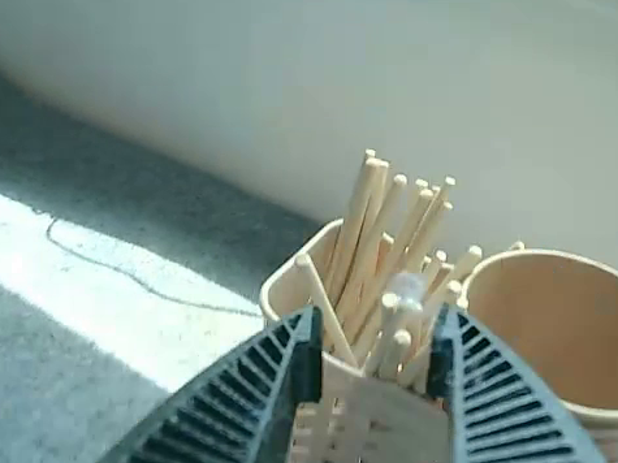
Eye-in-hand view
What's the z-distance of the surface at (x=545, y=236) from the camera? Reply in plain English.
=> Around 408mm.
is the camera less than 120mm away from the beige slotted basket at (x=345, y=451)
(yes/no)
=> no
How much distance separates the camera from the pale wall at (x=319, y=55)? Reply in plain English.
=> 423mm, roughly.
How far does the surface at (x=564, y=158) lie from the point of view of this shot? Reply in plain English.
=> It's 368mm away.
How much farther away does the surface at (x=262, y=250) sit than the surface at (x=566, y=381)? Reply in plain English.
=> I'd say 248mm.
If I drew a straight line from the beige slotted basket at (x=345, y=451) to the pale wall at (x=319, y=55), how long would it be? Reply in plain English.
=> Just about 283mm.
